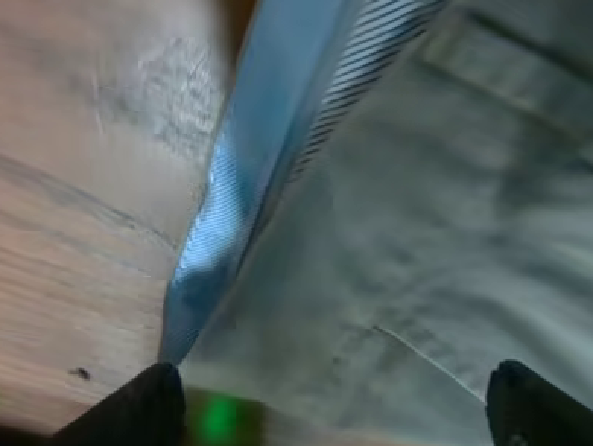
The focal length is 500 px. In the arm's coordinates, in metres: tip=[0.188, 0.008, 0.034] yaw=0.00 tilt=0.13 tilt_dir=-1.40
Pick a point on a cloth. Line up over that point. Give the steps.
Cloth: at (548, 213)
Going straight down, the gripper lands at: (329, 238)
Error right in the image ≈ 0.058 m
Error up in the image ≈ 0.009 m
Image right, in the arm's axes = (cos(yaw), sin(yaw)) = (cos(0.00), sin(0.00)) = (1.000, 0.000)
Image up, in the arm's axes = (-sin(yaw), cos(yaw)) = (0.000, 1.000)
Move = error right × image right + error up × image up = 0.058 × (1.000, 0.000) + 0.009 × (0.000, 1.000) = (0.058, 0.009) m
Target = tip + move = (0.188, 0.008) + (0.058, 0.009) = (0.246, 0.017) m
Length of the move = √(0.058² + 0.009²) = 0.059 m
Lined up before the move (within 0.02 m)? 0.059 ≥ 0.02, so no
